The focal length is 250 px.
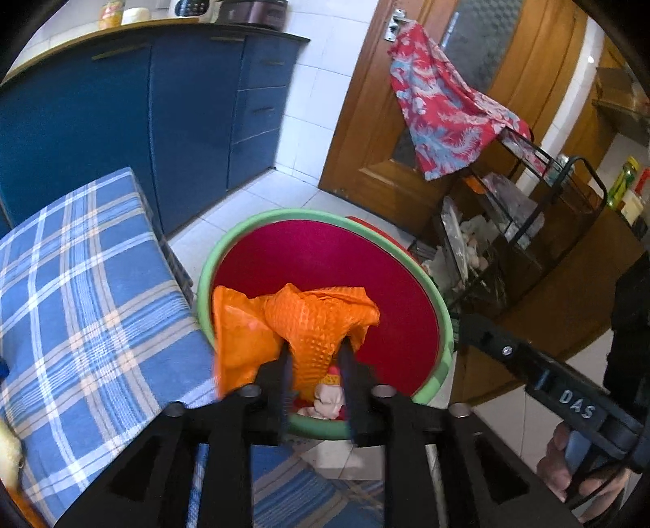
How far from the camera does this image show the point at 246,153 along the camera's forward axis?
40.23 inches

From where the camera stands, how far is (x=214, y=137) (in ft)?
2.51

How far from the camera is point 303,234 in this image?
30.3cm

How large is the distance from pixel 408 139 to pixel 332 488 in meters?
1.16

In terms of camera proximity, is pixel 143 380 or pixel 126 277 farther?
pixel 126 277

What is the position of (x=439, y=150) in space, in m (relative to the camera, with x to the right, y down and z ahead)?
(0.392, -0.415, 0.675)

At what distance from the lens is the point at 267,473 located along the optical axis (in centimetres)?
10.9

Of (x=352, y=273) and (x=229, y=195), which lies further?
(x=229, y=195)

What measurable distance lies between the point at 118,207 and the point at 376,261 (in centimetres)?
32.0

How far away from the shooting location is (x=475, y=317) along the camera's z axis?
0.14 metres

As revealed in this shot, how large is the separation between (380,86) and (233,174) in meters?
0.76

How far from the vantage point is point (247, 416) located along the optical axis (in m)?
0.07

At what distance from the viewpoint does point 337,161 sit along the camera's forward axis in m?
1.14

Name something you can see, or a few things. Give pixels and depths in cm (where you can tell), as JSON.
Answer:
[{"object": "round basin", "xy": [211, 264], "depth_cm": 20.7}, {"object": "wooden door", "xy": [365, 134], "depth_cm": 99.5}, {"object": "crumpled orange plastic bag", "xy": [308, 317], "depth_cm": 10.9}, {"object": "blue plaid tablecloth", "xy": [81, 293]}]

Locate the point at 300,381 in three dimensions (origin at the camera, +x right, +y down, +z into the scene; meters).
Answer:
(-0.009, 0.048, 0.109)

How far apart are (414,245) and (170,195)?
38.30 inches

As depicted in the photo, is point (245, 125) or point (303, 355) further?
point (245, 125)

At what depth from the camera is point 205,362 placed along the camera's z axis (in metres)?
0.14
